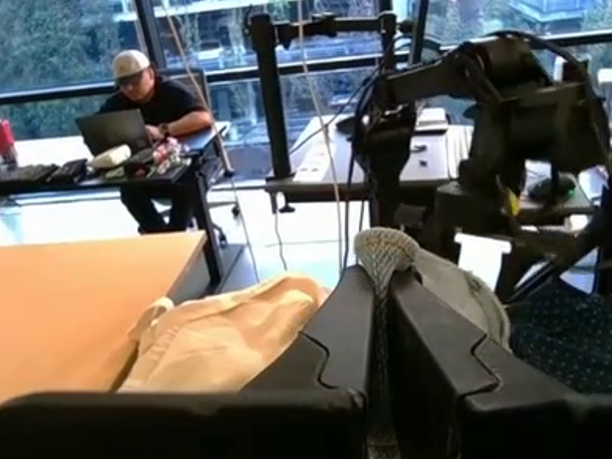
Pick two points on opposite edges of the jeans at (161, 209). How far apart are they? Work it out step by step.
Physical size ≈ 27.1 cm
Edges: (129, 211), (190, 209)
Size in pixels = √((190 - 129)² + (211 - 209)²) = 61 px
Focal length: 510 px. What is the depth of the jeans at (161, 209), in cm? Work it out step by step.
Distance = focal length × physical size / size in pixels = 510 × 27.1 / 61 = 226.6 cm
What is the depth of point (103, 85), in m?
3.334
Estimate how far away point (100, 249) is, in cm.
136.9
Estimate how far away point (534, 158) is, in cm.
48.8
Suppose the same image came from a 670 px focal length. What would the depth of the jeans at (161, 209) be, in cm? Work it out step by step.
Distance = focal length × physical size / size in pixels = 670 × 27.1 / 61 = 297.7 cm
